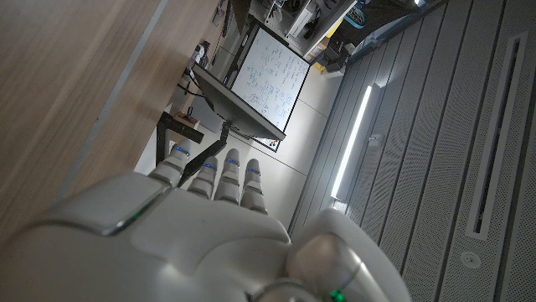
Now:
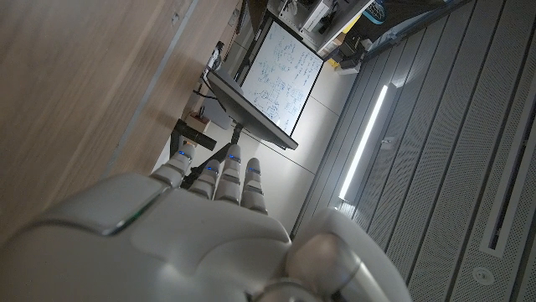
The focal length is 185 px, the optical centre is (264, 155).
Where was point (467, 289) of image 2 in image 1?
[456, 276]
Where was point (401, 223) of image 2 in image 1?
[391, 217]
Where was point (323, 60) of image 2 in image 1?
[309, 64]
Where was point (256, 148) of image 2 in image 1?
[248, 152]
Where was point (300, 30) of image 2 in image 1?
[286, 36]
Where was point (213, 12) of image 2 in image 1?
[194, 1]
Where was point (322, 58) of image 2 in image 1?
[309, 62]
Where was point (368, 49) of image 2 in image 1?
[351, 52]
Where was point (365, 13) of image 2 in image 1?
[346, 17]
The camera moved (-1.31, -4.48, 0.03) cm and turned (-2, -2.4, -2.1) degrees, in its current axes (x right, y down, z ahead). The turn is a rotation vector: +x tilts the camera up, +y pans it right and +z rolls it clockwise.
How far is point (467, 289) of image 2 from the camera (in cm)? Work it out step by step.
Match in image 1: (456, 276)
Lens distortion: small, but non-square pixels can throw off triangulation
Depth ≈ 96.0 cm
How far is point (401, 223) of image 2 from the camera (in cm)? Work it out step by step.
Match in image 1: (391, 217)
Lens distortion: small
With the camera's turn undone = (391, 217) rotated by (2, 2.4, 2.1) degrees = (399, 216)
Shift in y = 216 − 223 = -7 px, too small to triangulate
Depth ≈ 138.1 cm
